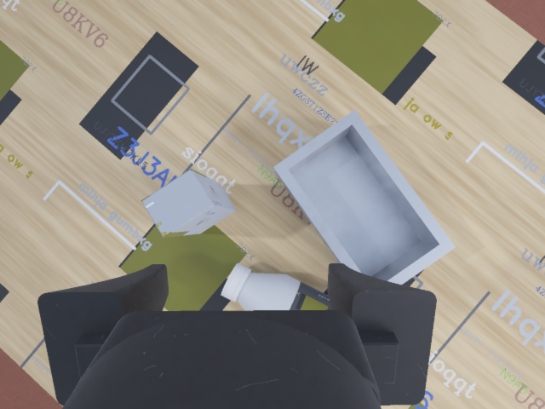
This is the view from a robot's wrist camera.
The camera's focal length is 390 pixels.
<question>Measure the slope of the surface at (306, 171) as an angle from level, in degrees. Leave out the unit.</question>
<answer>1</answer>
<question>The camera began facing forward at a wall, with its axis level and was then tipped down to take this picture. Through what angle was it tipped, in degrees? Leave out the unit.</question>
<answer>86</answer>
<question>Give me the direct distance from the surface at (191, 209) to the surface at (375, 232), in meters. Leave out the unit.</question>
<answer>0.168</answer>
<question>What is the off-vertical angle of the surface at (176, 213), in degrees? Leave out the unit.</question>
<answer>90</answer>
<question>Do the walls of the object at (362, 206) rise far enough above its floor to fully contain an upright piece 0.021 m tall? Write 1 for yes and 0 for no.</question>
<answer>1</answer>
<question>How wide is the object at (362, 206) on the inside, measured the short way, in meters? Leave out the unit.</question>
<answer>0.061</answer>
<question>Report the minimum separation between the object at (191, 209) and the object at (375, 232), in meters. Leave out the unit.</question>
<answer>0.048</answer>
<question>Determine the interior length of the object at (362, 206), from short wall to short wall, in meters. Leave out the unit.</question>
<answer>0.113</answer>
